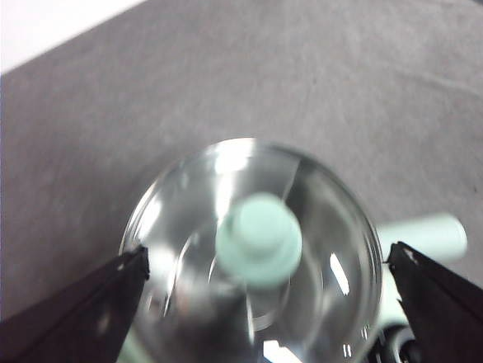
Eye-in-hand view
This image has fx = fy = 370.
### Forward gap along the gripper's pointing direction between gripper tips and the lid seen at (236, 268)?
0.066 meters

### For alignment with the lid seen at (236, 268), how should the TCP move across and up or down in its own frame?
left: 0.019 meters, down: 0.053 meters

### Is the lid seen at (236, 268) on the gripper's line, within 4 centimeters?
no

